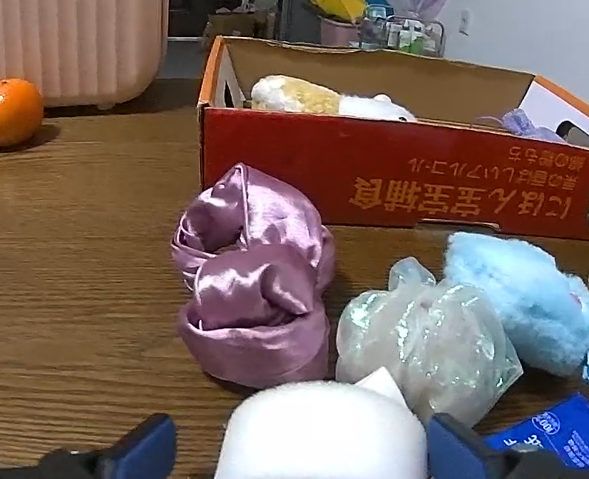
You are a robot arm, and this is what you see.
**Question:** depth of point [180, 15]
(Unit: centimetres)
**Answer:** 437.8

**Question:** Checking: how far is point [292, 33] from my camera right now? (Unit: centimetres)
**Answer:** 296.9

**Question:** Depth ordering question: point [459, 167] in front of point [104, 304] relative to the camera? Answer yes or no.
**Answer:** no

